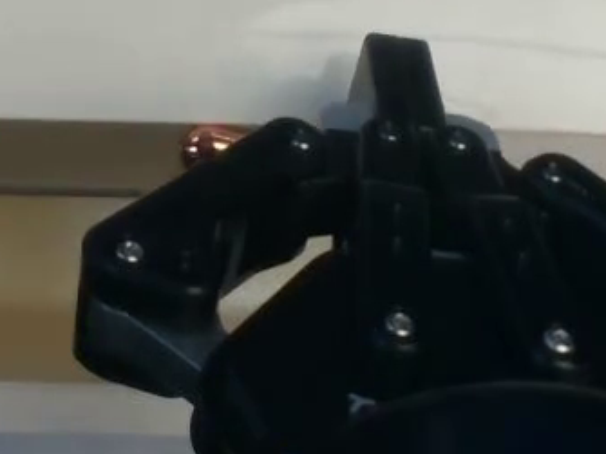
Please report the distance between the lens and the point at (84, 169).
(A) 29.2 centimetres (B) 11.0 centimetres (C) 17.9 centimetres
(A) 29.2 centimetres
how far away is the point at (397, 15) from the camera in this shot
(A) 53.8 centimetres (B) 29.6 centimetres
(B) 29.6 centimetres
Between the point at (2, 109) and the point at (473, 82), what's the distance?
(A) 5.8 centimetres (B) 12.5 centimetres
(B) 12.5 centimetres
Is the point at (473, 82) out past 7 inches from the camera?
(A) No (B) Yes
(B) Yes
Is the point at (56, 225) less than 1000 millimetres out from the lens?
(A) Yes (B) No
(A) Yes
